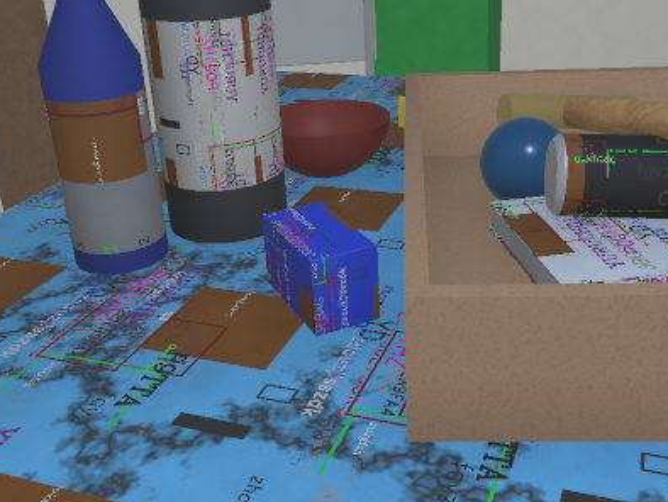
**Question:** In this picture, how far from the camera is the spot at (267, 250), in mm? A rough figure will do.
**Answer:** About 521 millimetres.

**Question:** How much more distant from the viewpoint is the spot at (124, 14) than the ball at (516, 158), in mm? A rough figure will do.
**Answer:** About 2220 millimetres.

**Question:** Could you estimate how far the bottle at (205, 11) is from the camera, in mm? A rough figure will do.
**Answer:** About 526 millimetres.

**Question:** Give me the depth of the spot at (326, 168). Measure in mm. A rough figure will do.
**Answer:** About 679 millimetres.

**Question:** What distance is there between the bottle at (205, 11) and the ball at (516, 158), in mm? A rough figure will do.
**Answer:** About 232 millimetres.

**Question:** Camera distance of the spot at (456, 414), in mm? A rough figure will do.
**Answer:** About 376 millimetres.

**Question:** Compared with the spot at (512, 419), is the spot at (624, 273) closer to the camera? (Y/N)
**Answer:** N.

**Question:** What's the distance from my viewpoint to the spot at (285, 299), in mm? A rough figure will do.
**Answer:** About 509 millimetres.

